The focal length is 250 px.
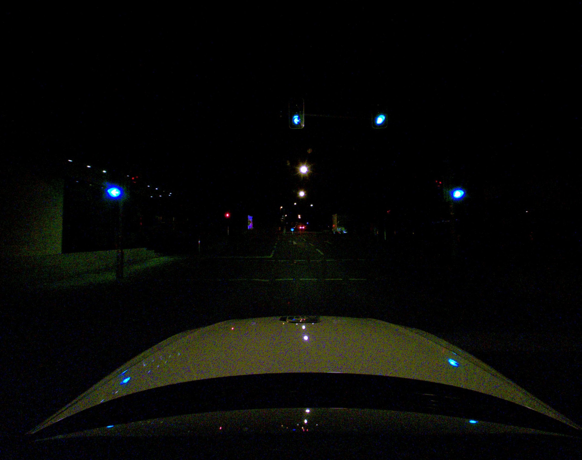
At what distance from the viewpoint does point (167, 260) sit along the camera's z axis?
11.0 metres

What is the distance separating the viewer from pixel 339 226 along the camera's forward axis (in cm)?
3118

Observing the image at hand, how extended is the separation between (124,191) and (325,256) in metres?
8.47

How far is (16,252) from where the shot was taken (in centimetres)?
611

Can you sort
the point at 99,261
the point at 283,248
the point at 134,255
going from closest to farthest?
the point at 99,261 → the point at 134,255 → the point at 283,248

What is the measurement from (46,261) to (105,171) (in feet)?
9.28

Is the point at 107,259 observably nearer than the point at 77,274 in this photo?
No

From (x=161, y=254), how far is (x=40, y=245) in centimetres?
544

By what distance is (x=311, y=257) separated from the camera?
1213 centimetres

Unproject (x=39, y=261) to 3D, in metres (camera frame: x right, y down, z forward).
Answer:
(-6.49, 0.79, 6.64)

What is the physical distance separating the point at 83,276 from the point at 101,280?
105 cm

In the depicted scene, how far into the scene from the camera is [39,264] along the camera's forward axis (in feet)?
21.8

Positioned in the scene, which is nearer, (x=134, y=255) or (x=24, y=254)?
(x=24, y=254)

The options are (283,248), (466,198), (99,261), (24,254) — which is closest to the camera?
(24,254)

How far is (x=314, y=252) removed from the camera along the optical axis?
46.3 ft

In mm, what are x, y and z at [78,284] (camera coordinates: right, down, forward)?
(-5440, 1375, 6587)

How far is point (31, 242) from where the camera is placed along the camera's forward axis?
6456mm

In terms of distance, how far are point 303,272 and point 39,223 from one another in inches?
287

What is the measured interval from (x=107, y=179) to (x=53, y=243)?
8.75ft

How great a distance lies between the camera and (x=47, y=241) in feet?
22.4

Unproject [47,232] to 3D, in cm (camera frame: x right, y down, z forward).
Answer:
(-650, 6, 684)

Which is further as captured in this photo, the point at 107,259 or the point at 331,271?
the point at 107,259

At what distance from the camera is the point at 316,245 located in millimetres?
19312
